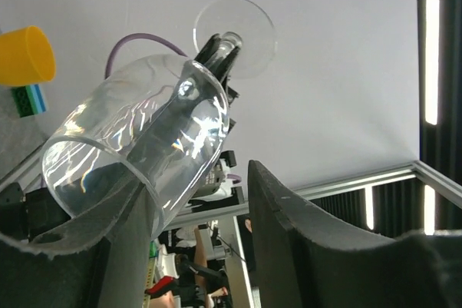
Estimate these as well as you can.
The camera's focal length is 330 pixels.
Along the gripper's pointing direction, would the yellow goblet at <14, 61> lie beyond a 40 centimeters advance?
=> no
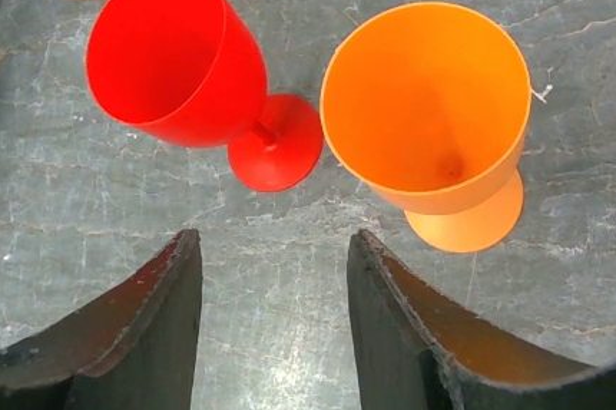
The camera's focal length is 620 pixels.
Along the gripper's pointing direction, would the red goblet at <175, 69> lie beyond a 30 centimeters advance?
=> no
